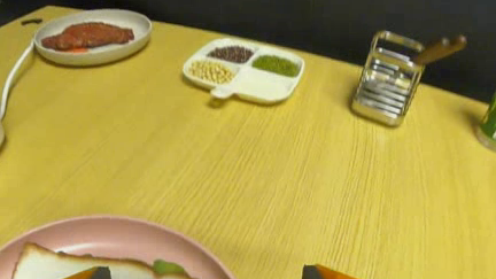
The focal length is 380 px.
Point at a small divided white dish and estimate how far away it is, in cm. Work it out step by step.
Pixel: (234, 78)
Edge pixels: (183, 64), (303, 76)
Size in the image = √((303 − 183)² + (76 − 64)²) = 121 px
Physical size ≈ 16.8 cm
Distance = focal length × physical size ÷ size in the image = 380 × 16.8 ÷ 121 = 52.8 cm
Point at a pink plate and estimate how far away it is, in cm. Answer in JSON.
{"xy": [113, 237], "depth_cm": 25.7}
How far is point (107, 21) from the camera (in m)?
0.65
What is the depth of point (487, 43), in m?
0.52
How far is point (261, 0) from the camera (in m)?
0.63
